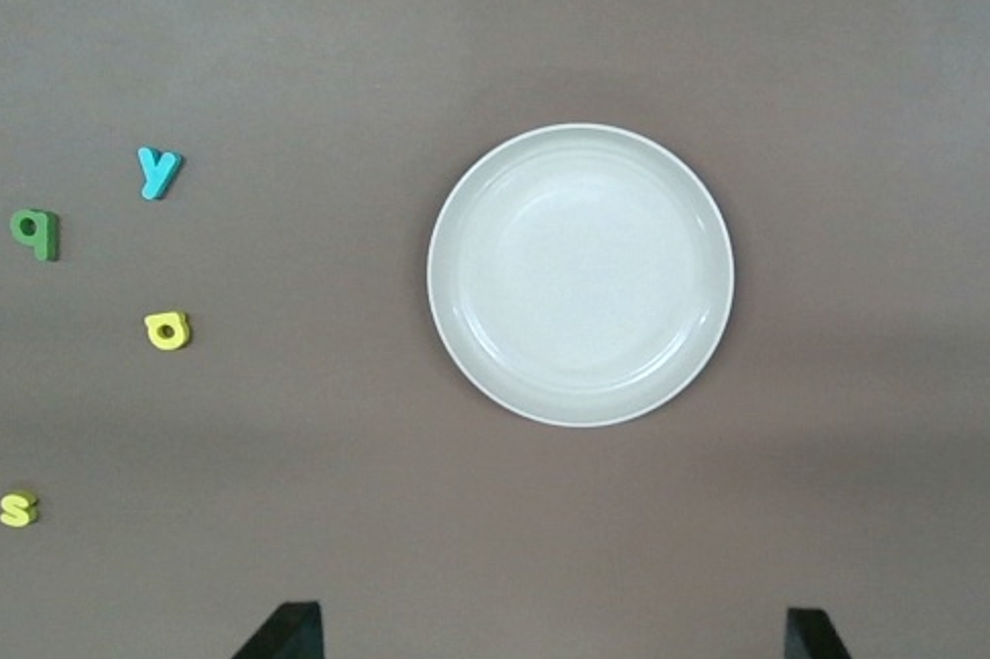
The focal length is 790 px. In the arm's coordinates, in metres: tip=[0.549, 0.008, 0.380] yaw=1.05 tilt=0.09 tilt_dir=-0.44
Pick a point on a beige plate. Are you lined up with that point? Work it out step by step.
Beige plate: at (578, 275)
Going straight down, the gripper lands at: (587, 313)
Offset right in the picture: about -0.005 m
Offset up in the picture: about 0.026 m
Picture right, in the arm's axes = (cos(yaw), sin(yaw)) = (cos(1.05), sin(1.05)) = (0.498, 0.867)
Picture up, in the arm's axes = (-sin(yaw), cos(yaw)) = (-0.867, 0.498)
Move = offset right * picture right + offset up * picture up = -0.005 * (0.498, 0.867) + 0.026 * (-0.867, 0.498) = (-0.025, 0.009) m
Target = tip + move = (0.549, 0.008) + (-0.025, 0.009) = (0.524, 0.017) m
Length of the move = sqrt((-0.025)^2 + 0.009^2) = 0.027 m
Lined up (within 0.02 m)? 0.027 >= 0.02, so no
